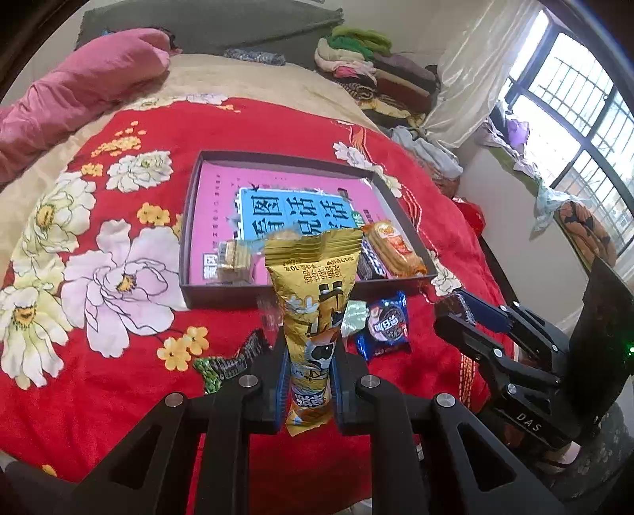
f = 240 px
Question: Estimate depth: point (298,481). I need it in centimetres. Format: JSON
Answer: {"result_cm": 14.3}

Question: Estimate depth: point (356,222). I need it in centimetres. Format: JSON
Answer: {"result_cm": 34.3}

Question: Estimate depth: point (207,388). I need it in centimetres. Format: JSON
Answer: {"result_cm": 16.3}

